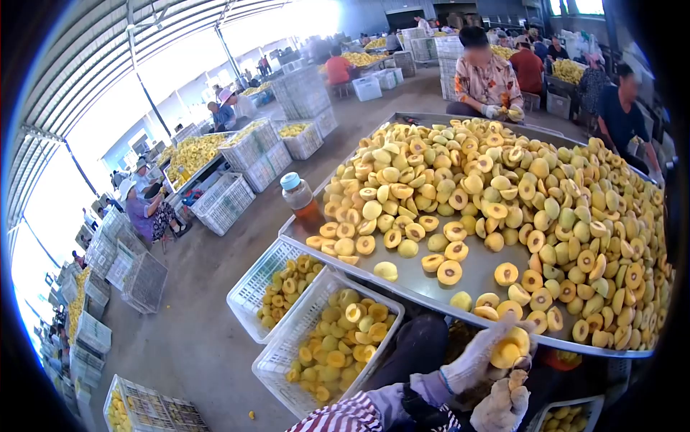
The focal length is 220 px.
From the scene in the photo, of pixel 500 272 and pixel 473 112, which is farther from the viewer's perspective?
pixel 473 112

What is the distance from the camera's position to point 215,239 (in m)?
1.875

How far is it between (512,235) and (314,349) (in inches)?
33.05

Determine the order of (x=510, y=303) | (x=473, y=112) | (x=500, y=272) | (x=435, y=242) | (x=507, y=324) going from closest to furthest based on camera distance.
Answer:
(x=507, y=324)
(x=510, y=303)
(x=500, y=272)
(x=435, y=242)
(x=473, y=112)

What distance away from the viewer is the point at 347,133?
239.1 cm

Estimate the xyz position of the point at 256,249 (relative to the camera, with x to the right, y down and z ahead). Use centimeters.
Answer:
(-68.8, 29.1, 162.8)

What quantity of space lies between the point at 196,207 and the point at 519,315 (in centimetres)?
235.1

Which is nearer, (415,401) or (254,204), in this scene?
(415,401)

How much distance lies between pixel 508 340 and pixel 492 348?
28 mm

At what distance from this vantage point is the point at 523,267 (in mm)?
553

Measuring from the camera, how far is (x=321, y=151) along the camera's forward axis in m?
2.422

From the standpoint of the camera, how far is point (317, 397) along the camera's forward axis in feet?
2.083

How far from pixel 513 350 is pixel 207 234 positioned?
242.7 cm

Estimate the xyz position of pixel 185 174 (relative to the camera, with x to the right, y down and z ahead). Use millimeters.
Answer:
(-1602, -382, 1793)

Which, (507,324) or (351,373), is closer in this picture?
(507,324)

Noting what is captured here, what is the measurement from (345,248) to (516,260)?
594 mm

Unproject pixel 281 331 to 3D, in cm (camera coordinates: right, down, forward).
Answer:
(-23.6, 44.5, 72.5)

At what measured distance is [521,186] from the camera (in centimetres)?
54.2

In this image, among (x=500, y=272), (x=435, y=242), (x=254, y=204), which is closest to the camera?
(x=500, y=272)

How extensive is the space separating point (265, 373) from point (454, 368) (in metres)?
0.739

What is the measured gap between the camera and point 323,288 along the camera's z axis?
861mm

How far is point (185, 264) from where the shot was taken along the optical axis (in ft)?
5.325

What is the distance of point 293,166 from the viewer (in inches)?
85.95
